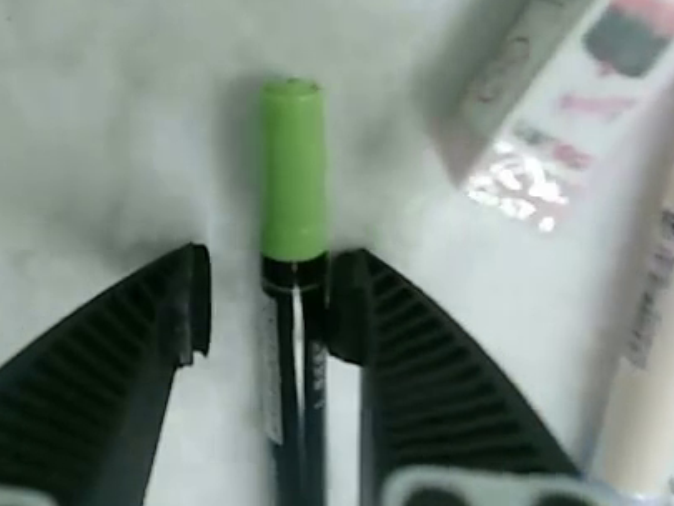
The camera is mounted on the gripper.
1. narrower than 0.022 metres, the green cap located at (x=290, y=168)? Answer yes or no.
yes
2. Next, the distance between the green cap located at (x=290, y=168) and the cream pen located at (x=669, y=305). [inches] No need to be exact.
3 inches
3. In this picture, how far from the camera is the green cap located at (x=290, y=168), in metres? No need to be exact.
0.12 metres
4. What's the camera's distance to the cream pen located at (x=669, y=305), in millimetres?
128 millimetres
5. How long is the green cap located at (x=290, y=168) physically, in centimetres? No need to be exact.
3 centimetres
